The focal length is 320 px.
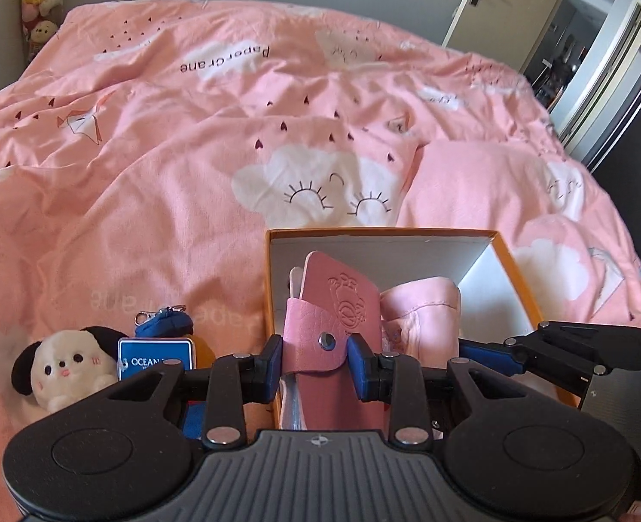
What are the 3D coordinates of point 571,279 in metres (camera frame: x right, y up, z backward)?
(0.310, -0.021, -0.308)

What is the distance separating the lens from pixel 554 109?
7.749 feet

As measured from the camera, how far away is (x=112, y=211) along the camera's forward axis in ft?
0.913

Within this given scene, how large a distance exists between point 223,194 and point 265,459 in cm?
31.4

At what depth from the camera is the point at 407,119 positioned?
56.4 centimetres

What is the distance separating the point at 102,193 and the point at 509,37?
2412 millimetres

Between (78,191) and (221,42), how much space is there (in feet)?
1.359

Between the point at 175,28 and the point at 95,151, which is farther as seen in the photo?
the point at 175,28

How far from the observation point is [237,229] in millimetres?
321

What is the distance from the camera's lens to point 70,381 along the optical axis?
161 millimetres

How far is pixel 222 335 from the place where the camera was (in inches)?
10.61

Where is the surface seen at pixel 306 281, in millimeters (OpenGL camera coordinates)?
(-7, -10, -161)

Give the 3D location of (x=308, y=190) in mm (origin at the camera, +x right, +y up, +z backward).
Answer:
(-14, 83, -375)

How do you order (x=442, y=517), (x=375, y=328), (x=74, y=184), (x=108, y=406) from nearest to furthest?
(x=442, y=517)
(x=108, y=406)
(x=375, y=328)
(x=74, y=184)

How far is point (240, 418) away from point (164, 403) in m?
0.020

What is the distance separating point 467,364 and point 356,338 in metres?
0.058

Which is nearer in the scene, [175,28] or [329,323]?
[329,323]

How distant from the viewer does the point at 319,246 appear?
0.818ft

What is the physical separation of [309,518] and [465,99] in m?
0.916

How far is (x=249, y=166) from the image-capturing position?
36.3 cm

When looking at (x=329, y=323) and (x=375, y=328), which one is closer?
(x=329, y=323)

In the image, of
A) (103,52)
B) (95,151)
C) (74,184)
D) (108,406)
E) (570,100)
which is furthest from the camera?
(570,100)

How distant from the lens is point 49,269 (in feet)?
0.750
